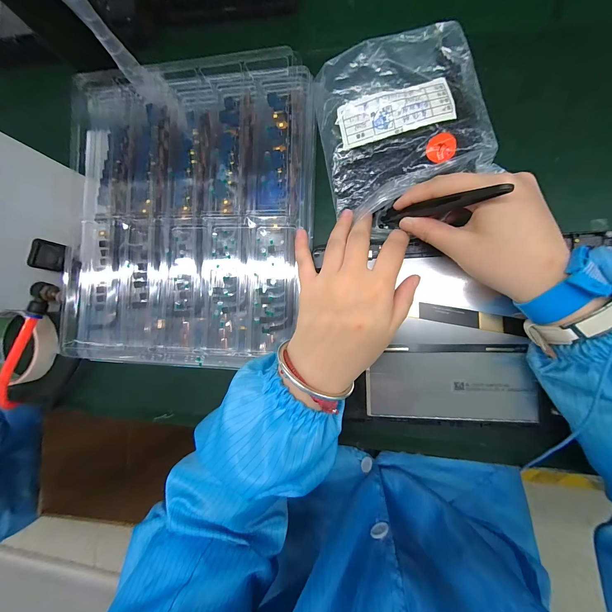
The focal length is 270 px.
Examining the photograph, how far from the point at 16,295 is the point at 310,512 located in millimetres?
418

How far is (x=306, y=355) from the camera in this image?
0.617ft

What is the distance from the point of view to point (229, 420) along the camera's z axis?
0.621ft

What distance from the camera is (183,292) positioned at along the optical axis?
25.6cm

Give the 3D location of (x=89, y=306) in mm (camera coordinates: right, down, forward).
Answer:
(-213, 1, 267)

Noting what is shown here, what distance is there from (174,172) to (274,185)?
0.097 metres

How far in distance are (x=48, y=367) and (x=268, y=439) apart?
29.6 cm

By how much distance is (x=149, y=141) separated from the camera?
10.17 inches

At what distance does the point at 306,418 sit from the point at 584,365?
17.6 centimetres

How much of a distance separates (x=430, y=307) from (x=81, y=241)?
1.073 ft

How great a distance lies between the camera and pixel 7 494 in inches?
17.89

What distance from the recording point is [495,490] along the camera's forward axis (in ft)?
1.187

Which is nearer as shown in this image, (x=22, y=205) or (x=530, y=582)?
(x=22, y=205)

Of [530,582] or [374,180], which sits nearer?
[374,180]

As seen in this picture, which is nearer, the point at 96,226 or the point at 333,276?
the point at 333,276

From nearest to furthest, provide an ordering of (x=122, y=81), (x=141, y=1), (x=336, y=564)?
(x=336, y=564) < (x=122, y=81) < (x=141, y=1)

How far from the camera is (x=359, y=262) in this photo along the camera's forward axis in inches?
8.20

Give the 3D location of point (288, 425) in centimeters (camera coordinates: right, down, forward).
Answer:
(-1.1, 8.0, 18.2)

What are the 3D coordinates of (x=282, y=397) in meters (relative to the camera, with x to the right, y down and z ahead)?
(-0.016, 0.062, 0.185)

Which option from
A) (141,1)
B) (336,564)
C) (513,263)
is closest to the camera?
(513,263)

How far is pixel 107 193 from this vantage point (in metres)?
0.262

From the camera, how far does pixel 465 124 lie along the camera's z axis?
0.232 m

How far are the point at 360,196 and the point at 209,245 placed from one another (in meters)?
0.145
